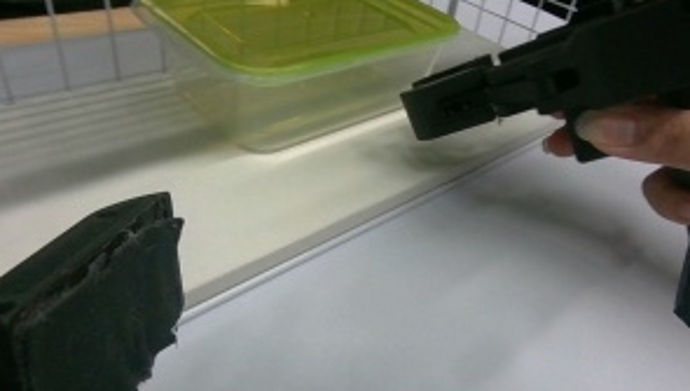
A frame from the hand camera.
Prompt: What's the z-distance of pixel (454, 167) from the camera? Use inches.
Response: Looks like 10.5 in.

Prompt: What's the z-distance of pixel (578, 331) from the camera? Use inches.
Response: Looks like 8.2 in.

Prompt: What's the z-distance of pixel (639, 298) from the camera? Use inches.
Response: Looks like 8.9 in.

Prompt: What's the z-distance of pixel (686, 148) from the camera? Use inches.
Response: Looks like 6.9 in.

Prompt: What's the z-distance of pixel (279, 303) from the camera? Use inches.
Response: Looks like 8.0 in.

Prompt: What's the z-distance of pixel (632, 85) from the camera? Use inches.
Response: Looks like 6.8 in.

